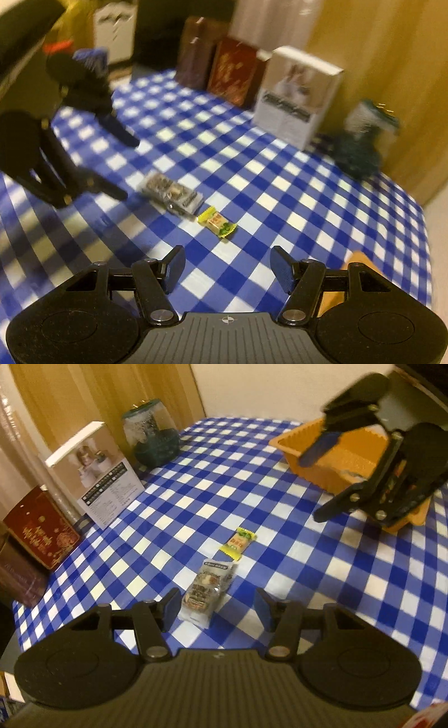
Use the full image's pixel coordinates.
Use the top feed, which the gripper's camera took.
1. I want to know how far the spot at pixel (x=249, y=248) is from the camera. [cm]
27.2 centimetres
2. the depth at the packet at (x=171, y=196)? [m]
0.283 metres
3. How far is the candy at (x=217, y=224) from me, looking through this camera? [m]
0.274 metres
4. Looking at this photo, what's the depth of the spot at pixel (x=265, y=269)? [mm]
254 millimetres
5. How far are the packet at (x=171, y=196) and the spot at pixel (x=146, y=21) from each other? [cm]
83.3 centimetres
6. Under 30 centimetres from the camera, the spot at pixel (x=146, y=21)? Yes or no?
no
